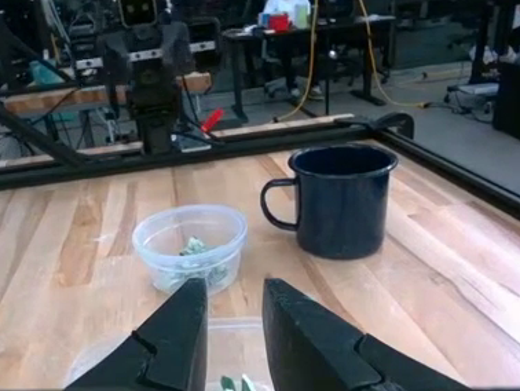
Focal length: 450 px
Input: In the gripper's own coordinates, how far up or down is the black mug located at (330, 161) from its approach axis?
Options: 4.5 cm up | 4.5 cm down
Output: 4.5 cm down
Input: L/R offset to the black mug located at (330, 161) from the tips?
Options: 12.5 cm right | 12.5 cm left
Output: 12.5 cm right
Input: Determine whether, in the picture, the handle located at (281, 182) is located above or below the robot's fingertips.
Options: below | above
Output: above
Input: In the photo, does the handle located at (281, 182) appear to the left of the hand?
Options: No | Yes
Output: No
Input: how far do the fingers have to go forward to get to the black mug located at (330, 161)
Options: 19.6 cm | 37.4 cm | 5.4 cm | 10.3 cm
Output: 37.4 cm
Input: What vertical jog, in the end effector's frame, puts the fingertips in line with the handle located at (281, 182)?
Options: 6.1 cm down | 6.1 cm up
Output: 6.1 cm down
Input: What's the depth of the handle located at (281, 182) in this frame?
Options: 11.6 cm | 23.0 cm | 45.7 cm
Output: 45.7 cm
